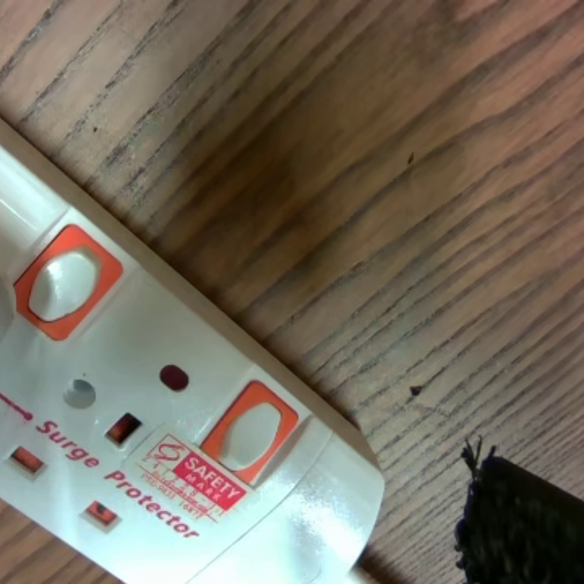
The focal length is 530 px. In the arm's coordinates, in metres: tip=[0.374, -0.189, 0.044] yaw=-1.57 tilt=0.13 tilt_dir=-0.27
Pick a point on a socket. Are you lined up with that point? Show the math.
Socket: at (146, 344)
Spot straight below the gripper: (215, 409)
Gap right in the image ~ -0.015 m
Gap up in the image ~ 0.015 m
Image right, in the arm's axes = (cos(yaw), sin(yaw)) = (cos(-1.57), sin(-1.57)) = (0.001, -1.000)
Image up, in the arm's axes = (-sin(yaw), cos(yaw)) = (1.000, 0.001)
Move = gap right * image right + gap up * image up = -0.015 * (0.001, -1.000) + 0.015 * (1.000, 0.001) = (0.015, 0.015) m
New position = tip + move = (0.374, -0.189) + (0.015, 0.015) = (0.389, -0.174) m
Length of the move = sqrt(0.015**2 + 0.015**2) = 0.021 m
Lined up (within 0.02 m)? 0.021 >= 0.02, so no
